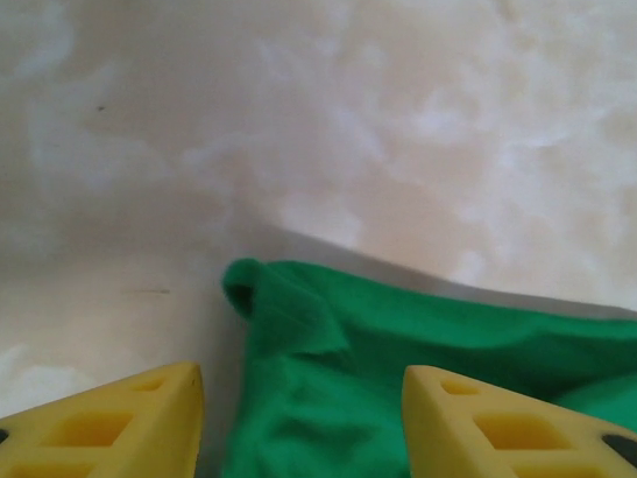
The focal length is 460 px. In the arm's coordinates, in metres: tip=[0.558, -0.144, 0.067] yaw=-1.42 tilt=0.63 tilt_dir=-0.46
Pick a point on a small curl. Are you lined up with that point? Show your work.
Small curl: pixel (254, 286)
Spot straight below the gripper: (248, 345)
Offset right in the image ≈ 0.002 m
Offset up in the image ≈ 0.017 m
Image right, in the arm's axes = (cos(yaw), sin(yaw)) = (cos(-1.42), sin(-1.42)) = (0.150, -0.989)
Image up, in the arm's axes = (-sin(yaw), cos(yaw)) = (0.989, 0.150)
Move = offset right × image right + offset up × image up = 0.002 × (0.150, -0.989) + 0.017 × (0.989, 0.150) = (0.017, 0.001) m
Goal = tip + move = (0.558, -0.144) + (0.017, 0.001) = (0.575, -0.143) m
Distance to move = √(0.017² + 0.001²) = 0.017 m
Lined up (within 0.02 m)? 0.017 < 0.02, so yes
